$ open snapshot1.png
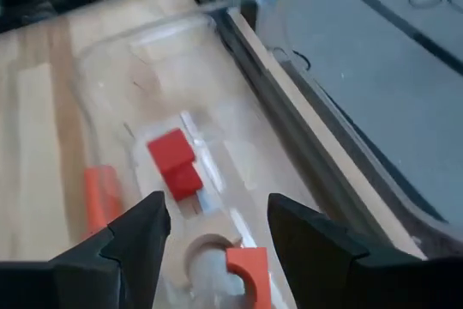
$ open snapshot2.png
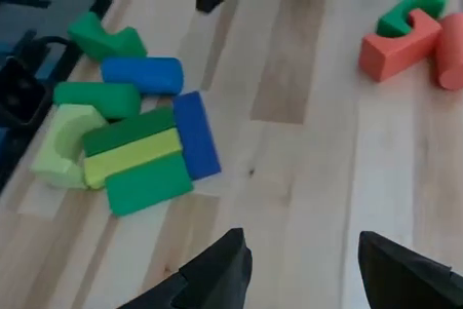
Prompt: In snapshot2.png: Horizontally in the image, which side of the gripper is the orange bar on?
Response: Right

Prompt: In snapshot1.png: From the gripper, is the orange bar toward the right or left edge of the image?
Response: Left

